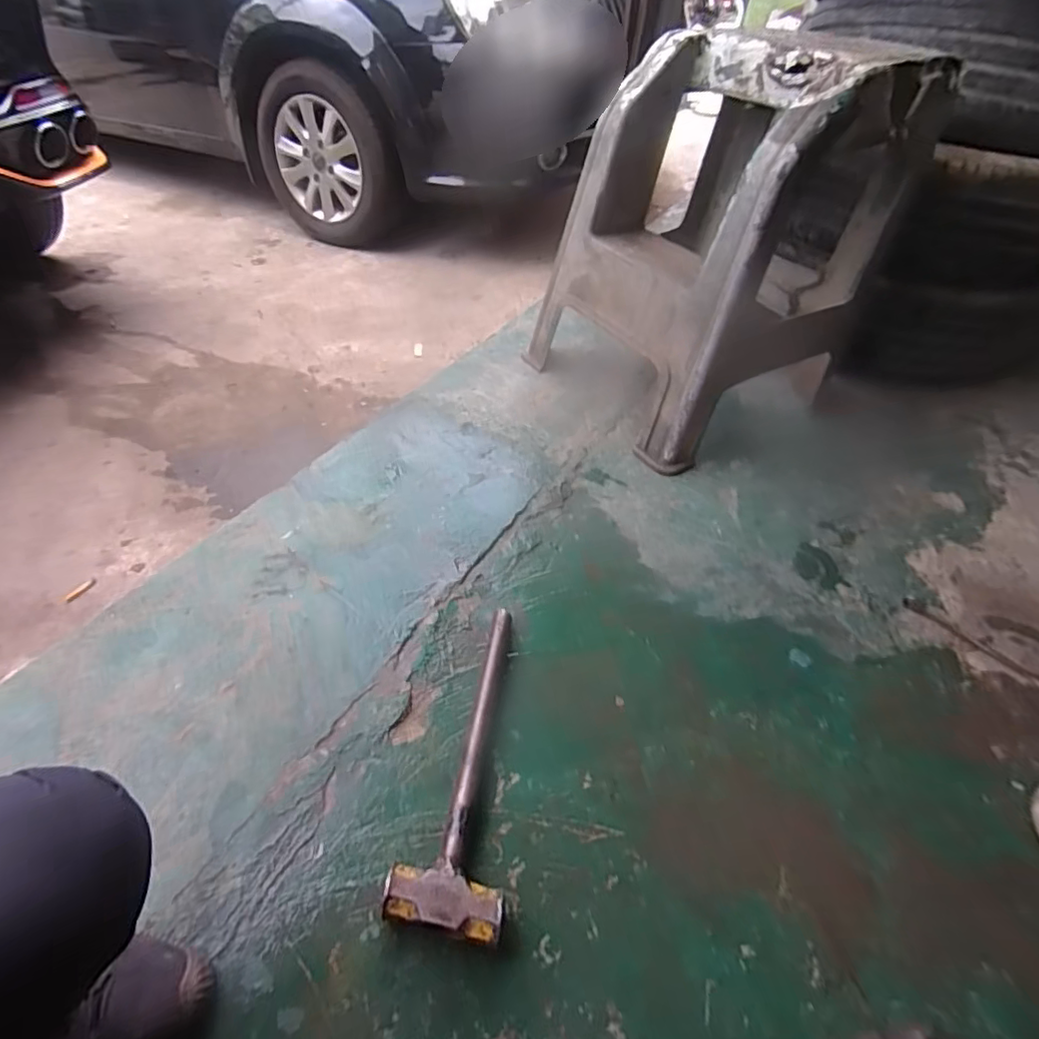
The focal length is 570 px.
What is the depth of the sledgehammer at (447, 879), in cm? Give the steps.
Opposite edges: (498, 610), (490, 946)
Actual span parallel to the image plane ≈ 39.3 cm
Span in the image = √((498 - 490)² + (946 - 610)²) = 336 px
Distance = focal length × actual span / span in the image = 570 × 39.3 / 336 = 66.7 cm
